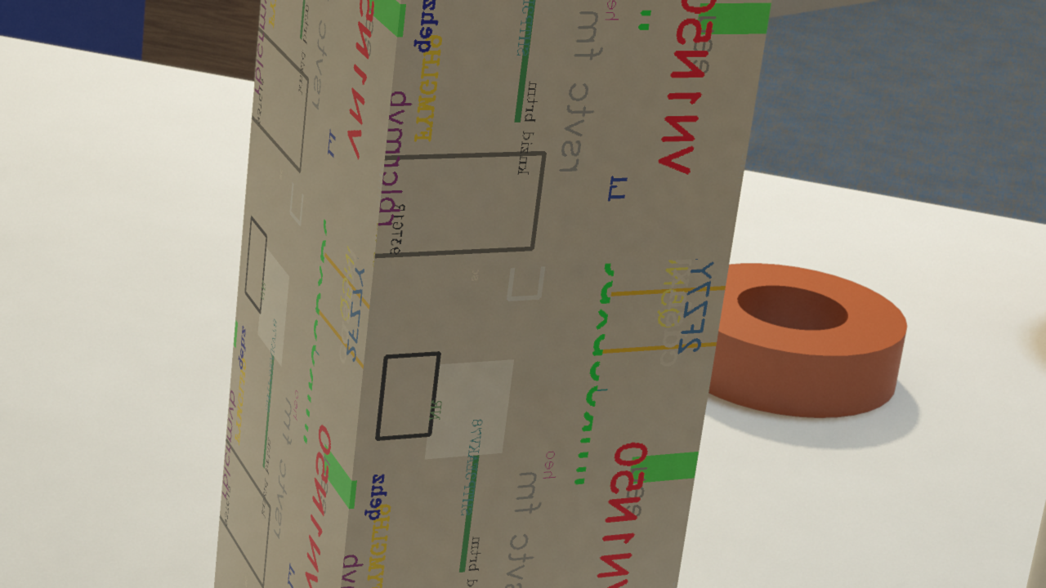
> Which would the camera see as farther away: the surface at (562, 246) or the surface at (236, 267)? Reply in plain English.
The surface at (236, 267) is farther.
> what is distance between the surface at (491, 144) and the surface at (236, 267)
Use cm. Reply in plain English.
My estimate is 31.2 cm.
> Taking 20 cm as the threshold, is the surface at (491, 144) beyond it from the camera?
yes
